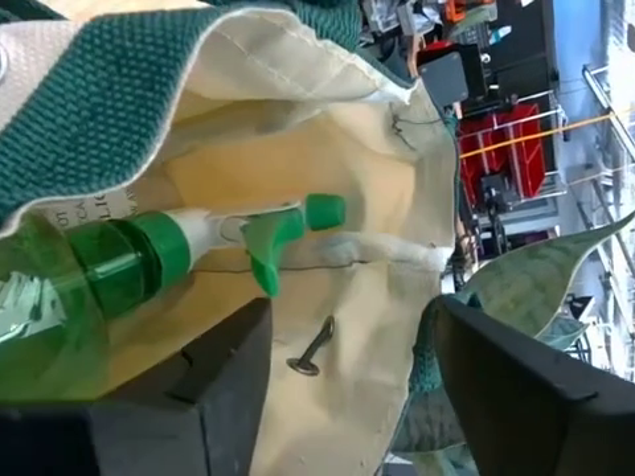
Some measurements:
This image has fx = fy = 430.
**Question:** dist the point at x=199, y=386 to the point at x=535, y=135? (in mm) Roughly is fine. Leave out the unit.
**Answer:** 5229

**Question:** The point at x=476, y=392 — depth? (in mm) Roughly is fine. Leave out the unit.
**Answer:** 83

**Question:** The point at x=418, y=262 is how far from the camera? (in mm) Roughly is fine. Leave out the unit.
**Answer:** 132

**Question:** Checking: how far is the point at x=535, y=135 from my camera right now? (in mm) Roughly is fine. Leave out the unit.
**Answer:** 4608

